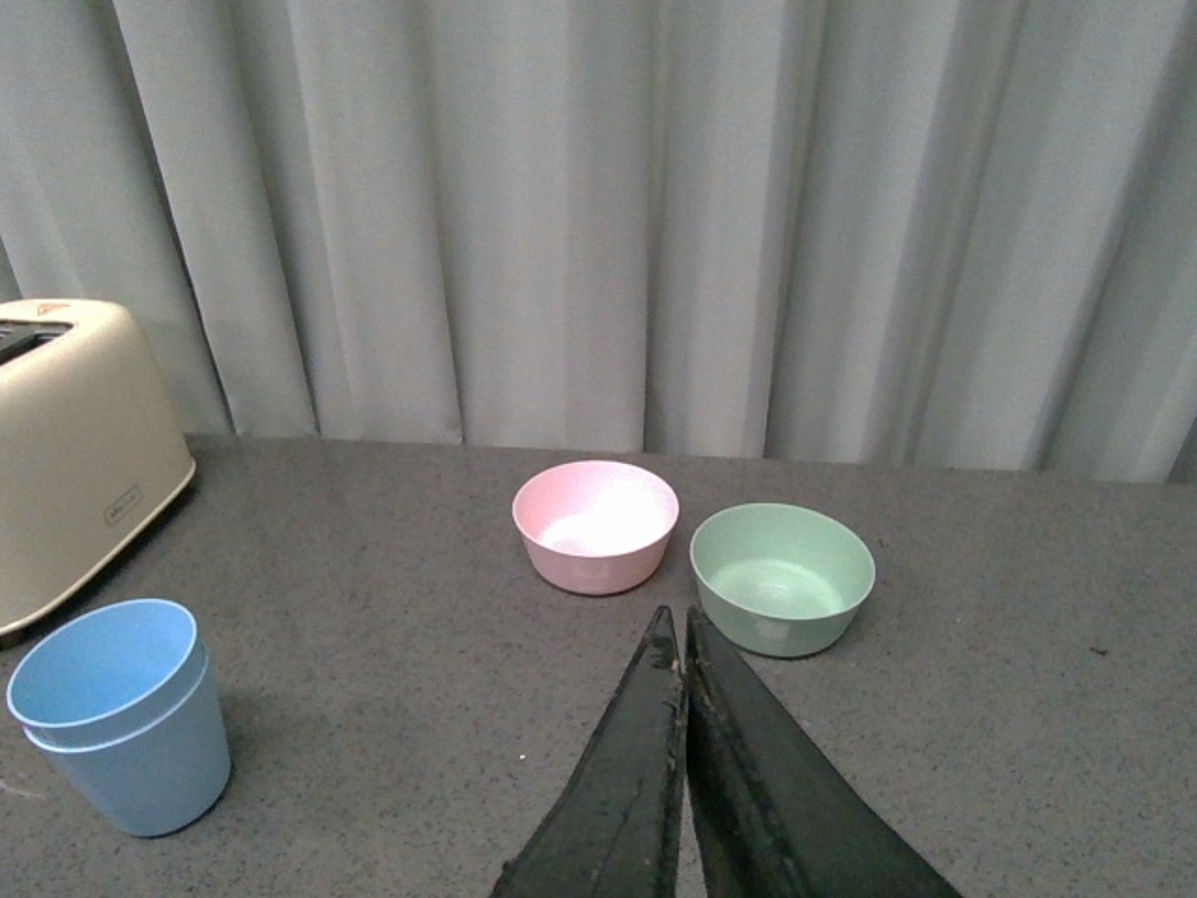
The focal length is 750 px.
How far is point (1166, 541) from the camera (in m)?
0.57
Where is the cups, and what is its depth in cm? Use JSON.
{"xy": [124, 738], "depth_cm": 32.1}
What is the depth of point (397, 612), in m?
0.51
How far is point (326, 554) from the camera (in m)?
0.57
